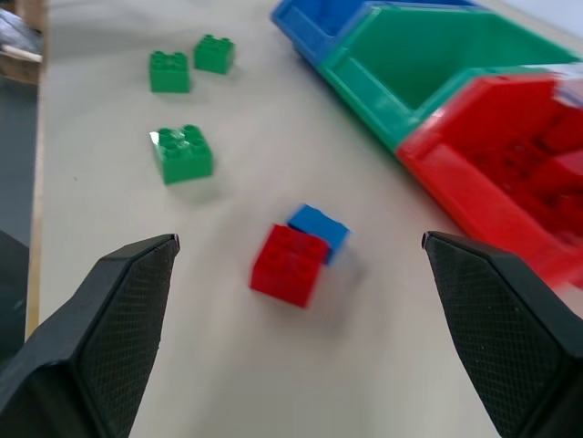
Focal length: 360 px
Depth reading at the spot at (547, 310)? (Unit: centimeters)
6.2
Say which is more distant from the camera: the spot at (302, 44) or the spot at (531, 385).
spot at (302, 44)
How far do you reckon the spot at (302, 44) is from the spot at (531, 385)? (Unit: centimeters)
32.8
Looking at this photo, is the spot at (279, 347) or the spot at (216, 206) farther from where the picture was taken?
spot at (216, 206)
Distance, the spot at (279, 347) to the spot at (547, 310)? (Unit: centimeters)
11.3
